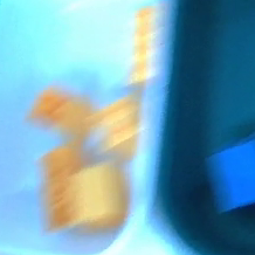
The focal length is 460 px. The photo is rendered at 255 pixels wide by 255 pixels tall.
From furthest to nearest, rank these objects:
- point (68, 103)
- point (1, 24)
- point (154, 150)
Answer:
point (1, 24)
point (68, 103)
point (154, 150)

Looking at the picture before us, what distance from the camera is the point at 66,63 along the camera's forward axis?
42.7cm

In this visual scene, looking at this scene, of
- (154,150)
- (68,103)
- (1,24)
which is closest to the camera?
(154,150)

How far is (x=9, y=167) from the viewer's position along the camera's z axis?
1.322ft

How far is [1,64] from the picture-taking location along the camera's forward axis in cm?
39.9

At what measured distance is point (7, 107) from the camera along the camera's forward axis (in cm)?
40.4

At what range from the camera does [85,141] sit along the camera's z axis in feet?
1.28

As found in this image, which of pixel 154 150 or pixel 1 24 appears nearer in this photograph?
pixel 154 150

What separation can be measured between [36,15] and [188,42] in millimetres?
164

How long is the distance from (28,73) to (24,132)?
53mm

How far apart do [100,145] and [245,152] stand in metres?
0.14

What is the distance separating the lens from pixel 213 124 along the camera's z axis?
33.9cm

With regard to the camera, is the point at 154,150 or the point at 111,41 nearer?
the point at 154,150

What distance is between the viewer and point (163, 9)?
0.32 metres

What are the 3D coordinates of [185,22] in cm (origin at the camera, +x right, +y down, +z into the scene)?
(4.1, -7.3, 32.1)

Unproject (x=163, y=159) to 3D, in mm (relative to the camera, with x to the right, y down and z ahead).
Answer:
(23, 20, 286)

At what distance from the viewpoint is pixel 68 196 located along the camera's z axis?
1.180ft

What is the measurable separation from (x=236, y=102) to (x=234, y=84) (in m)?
0.01

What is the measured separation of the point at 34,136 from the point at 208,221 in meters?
0.18

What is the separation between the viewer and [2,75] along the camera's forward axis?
0.40m

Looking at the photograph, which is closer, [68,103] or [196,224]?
[196,224]

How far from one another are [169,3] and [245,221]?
15.8 centimetres

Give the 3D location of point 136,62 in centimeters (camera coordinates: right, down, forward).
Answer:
(0.8, -5.3, 37.9)
